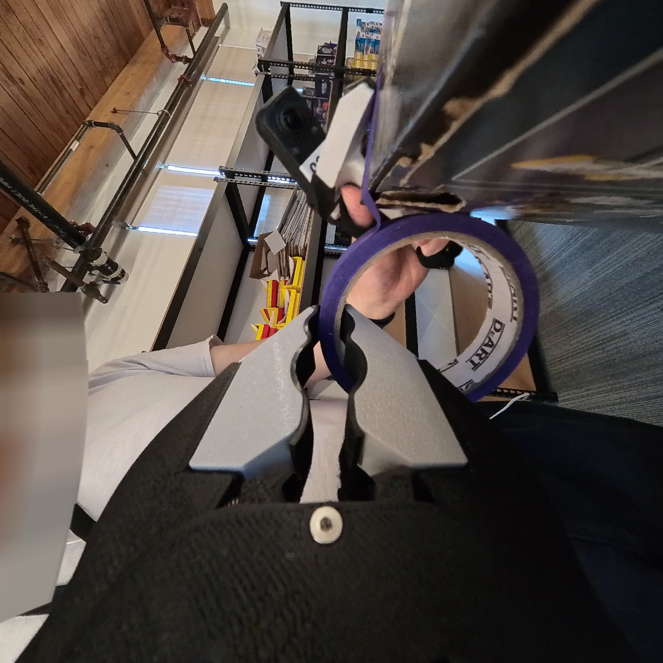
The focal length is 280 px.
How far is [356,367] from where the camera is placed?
10.0cm

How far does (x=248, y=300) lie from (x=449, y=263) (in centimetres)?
198.8

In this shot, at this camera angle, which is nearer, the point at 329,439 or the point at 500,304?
the point at 500,304

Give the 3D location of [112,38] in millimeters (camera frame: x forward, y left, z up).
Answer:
(2804, 2212, 2954)

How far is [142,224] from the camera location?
7.635 ft

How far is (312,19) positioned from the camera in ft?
11.367

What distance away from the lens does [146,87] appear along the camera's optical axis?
288.4cm

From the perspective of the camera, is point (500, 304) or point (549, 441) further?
point (549, 441)

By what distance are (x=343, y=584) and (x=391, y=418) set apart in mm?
38

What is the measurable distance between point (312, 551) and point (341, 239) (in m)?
2.357

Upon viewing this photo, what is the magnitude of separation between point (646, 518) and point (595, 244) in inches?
50.57

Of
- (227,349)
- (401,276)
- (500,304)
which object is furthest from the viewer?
(227,349)

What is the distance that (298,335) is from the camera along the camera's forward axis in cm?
10.8

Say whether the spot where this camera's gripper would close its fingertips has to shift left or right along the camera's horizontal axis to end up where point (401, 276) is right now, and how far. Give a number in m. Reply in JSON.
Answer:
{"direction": "right", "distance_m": 0.064}

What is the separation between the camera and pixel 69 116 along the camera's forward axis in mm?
2460

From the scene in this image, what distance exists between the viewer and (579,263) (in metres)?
1.177

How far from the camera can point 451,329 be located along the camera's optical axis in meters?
2.068

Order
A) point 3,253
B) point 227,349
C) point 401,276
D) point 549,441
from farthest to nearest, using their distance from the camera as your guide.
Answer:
1. point 3,253
2. point 227,349
3. point 549,441
4. point 401,276

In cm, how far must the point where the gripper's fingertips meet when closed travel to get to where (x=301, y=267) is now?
142.6

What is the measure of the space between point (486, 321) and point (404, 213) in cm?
6.8

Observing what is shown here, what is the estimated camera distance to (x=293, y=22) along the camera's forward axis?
351.5 cm

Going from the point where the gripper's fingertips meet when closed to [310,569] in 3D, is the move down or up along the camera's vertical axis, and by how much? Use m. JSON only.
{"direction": "down", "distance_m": 0.051}

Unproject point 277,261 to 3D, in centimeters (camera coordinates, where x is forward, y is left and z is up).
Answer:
(166.8, 32.4, 41.7)

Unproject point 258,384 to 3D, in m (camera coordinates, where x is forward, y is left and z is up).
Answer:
(0.086, 0.023, -0.016)

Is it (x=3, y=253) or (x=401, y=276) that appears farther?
(x=3, y=253)

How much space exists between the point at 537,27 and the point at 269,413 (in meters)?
0.083

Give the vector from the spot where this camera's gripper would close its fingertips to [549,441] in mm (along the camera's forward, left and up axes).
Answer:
(139, -230, -128)
